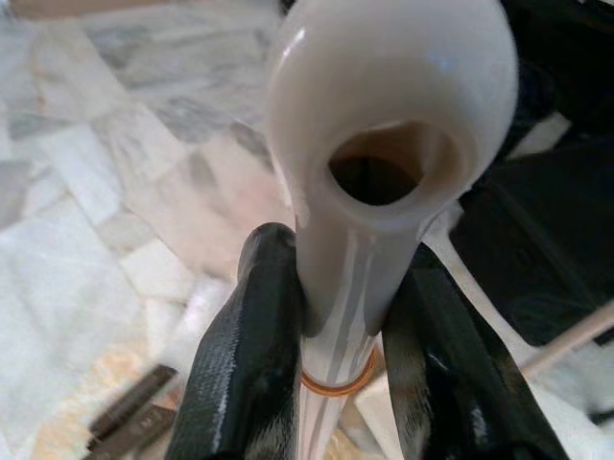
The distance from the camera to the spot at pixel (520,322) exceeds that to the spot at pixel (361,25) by 0.806 m.
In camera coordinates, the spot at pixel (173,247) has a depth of 0.900 m.
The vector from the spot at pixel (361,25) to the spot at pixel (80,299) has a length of 0.924 m.
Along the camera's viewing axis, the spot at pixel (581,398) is 0.815 m out.
